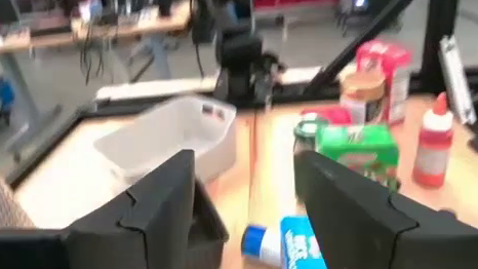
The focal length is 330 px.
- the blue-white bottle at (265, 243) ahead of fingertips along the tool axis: 177 millimetres
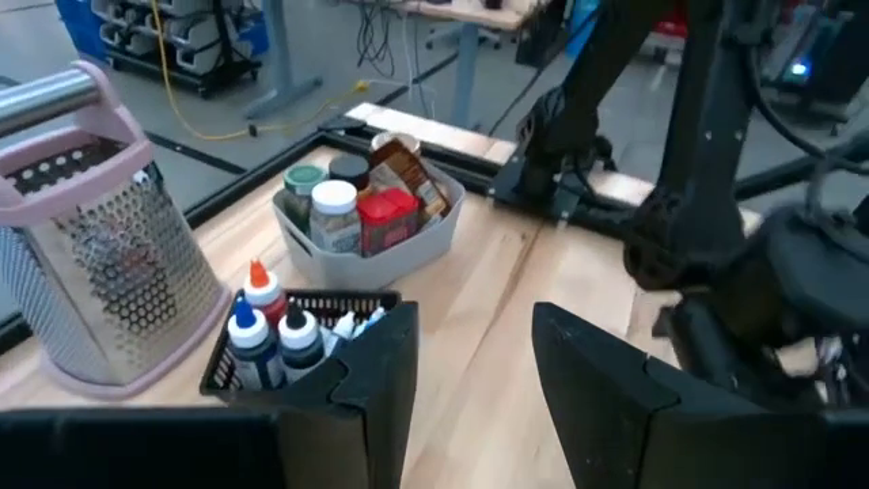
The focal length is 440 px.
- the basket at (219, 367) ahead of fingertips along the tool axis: 209 millimetres
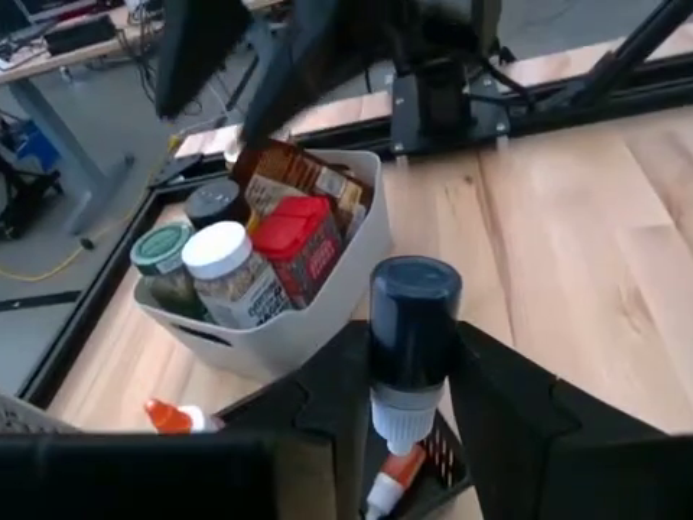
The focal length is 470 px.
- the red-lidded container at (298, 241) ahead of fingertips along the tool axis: 223 millimetres
